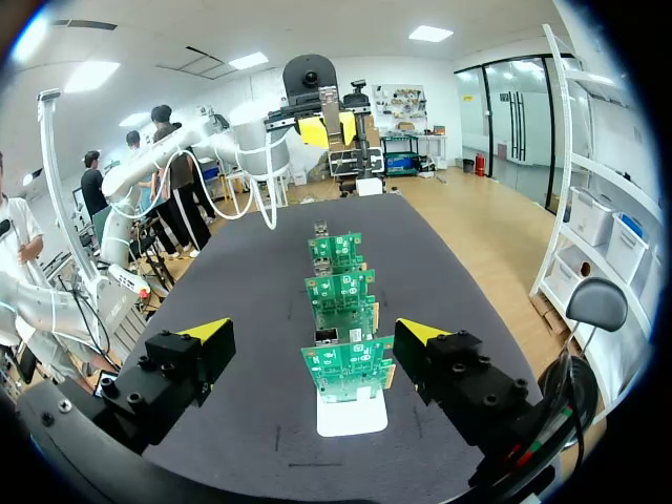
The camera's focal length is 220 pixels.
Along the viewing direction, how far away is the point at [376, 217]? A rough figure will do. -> The z-distance from the camera to the point at [376, 217] is 0.64 m.
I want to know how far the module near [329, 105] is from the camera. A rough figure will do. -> In this image, the depth of the module near [329, 105] is roughly 0.16 m.
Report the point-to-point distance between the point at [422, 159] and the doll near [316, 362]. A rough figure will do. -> No doll in view, so I can't say.
